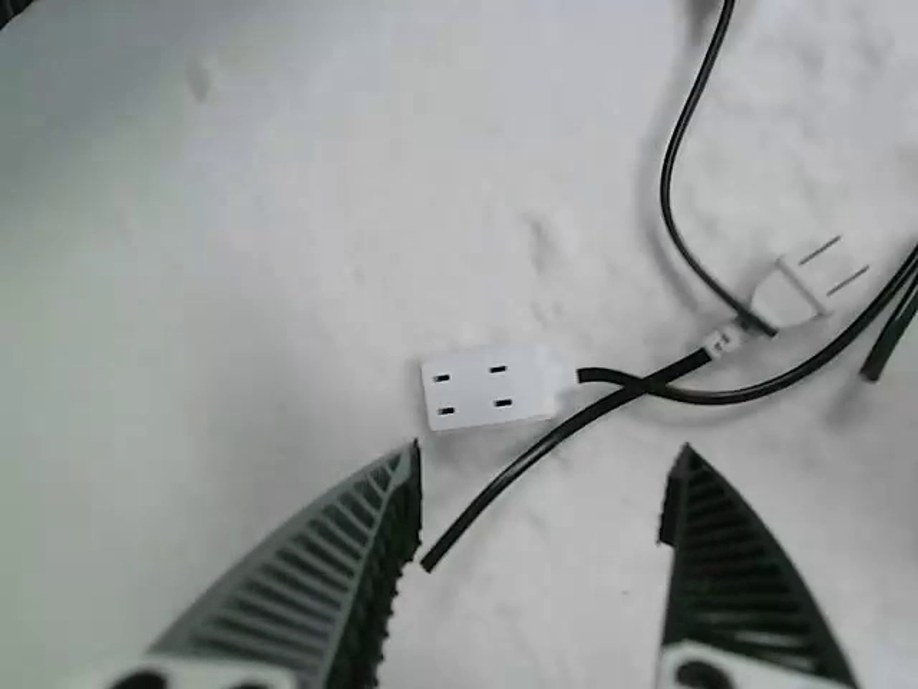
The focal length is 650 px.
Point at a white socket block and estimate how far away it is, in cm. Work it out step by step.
Pixel: (488, 392)
Opposite edges: (423, 394), (575, 374)
Apparent span = sqrt((575 - 423)**2 + (394 - 374)**2) = 153 px
Real span ~ 5.6 cm
Depth = focal length * real span / apparent span = 650 * 5.6 / 153 = 23.8 cm
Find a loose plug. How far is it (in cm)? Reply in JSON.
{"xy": [803, 282], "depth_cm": 21.0}
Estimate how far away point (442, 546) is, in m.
0.23
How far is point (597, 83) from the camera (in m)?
0.24
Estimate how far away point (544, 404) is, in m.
0.22
